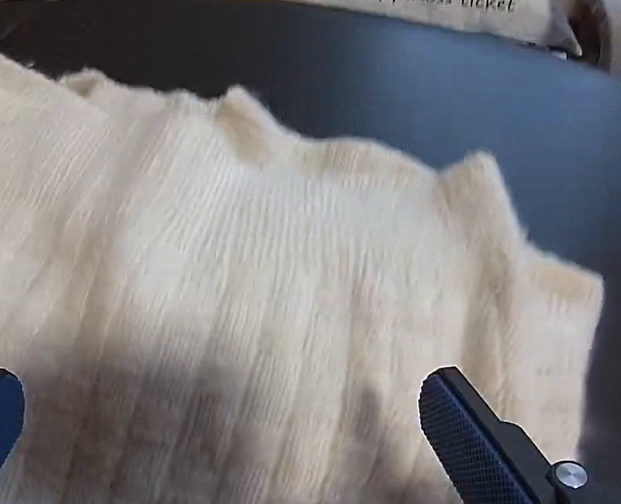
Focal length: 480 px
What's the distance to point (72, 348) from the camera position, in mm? 152 mm
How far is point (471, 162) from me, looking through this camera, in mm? 222 mm
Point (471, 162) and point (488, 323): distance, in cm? 8.4 cm
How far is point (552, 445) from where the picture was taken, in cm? 14.9 cm
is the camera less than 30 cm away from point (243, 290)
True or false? true
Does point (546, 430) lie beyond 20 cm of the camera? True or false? false
